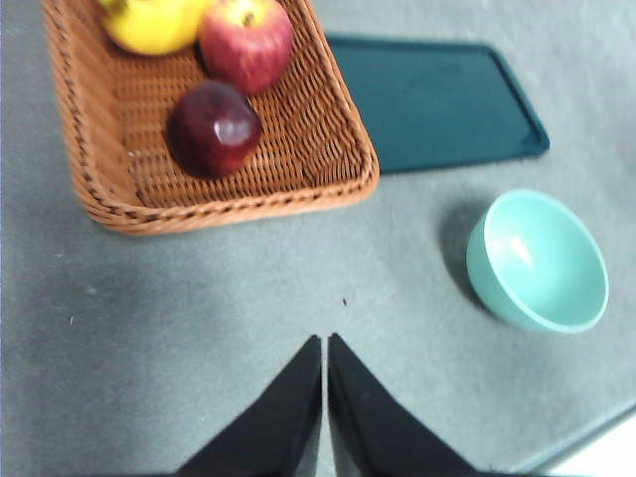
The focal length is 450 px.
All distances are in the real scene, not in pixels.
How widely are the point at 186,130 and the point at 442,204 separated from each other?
0.240 meters

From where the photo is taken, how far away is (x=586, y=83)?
60.2 centimetres

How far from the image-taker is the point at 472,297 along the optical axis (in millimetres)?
388

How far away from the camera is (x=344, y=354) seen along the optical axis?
107mm

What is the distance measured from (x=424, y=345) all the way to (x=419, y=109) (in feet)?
0.787

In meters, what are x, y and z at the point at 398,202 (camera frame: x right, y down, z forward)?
(0.065, -0.033, 0.402)

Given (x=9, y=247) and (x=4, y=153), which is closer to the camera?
(x=9, y=247)

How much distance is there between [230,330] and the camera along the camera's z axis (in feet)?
0.993

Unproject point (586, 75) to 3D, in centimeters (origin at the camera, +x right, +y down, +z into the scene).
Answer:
(35.3, -22.2, 61.3)

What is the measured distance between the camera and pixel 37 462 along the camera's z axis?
9.38 inches

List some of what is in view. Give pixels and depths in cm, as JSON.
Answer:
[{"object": "plum", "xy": [214, 130], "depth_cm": 28.8}, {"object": "basket floor", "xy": [299, 149], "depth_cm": 37.0}, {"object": "apple", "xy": [246, 42], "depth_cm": 32.0}]

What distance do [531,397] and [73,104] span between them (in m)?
0.388

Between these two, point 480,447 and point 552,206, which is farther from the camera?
point 552,206

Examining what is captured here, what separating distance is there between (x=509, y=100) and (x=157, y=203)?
40.8cm

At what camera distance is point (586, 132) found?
0.553m

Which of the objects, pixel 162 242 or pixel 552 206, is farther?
pixel 552 206

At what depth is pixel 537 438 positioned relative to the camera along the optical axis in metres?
0.350

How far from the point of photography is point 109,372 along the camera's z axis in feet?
0.880
